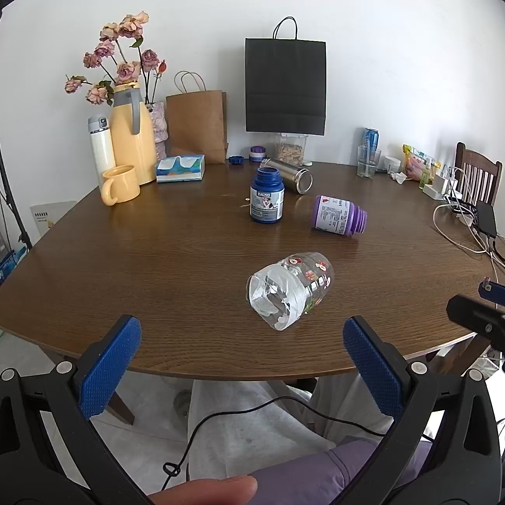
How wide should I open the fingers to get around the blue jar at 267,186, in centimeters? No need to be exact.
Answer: 6
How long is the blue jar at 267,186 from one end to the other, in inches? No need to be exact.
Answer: 4
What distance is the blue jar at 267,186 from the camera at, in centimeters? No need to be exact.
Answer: 42
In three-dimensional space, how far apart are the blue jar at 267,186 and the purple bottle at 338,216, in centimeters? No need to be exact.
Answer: 14
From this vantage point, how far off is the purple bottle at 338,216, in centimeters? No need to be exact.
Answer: 39
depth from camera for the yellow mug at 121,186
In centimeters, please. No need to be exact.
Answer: 52
